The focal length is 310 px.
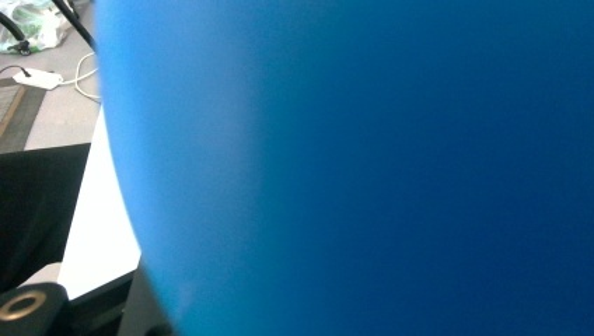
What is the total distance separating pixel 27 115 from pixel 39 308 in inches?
65.00

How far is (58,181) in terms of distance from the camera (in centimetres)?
40.3

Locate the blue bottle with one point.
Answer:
(384, 168)

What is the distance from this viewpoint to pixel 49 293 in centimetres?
6.4

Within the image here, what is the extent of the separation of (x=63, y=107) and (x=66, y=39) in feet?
2.152

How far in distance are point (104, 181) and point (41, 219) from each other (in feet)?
0.859

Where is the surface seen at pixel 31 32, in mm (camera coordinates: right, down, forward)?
(-1401, -713, 1601)

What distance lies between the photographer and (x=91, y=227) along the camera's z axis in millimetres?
187

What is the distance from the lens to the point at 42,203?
15.26 inches

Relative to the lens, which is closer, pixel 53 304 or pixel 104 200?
pixel 53 304

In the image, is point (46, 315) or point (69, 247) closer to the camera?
point (46, 315)

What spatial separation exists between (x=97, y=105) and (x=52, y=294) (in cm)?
153.4

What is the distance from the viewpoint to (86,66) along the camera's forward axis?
1.519m

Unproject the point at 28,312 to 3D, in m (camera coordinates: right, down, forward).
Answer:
(-0.052, 0.028, 0.059)

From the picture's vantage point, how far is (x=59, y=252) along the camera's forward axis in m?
0.401

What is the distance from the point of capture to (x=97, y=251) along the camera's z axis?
0.176m

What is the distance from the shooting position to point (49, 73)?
1456 mm

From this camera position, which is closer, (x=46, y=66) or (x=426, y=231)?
(x=426, y=231)
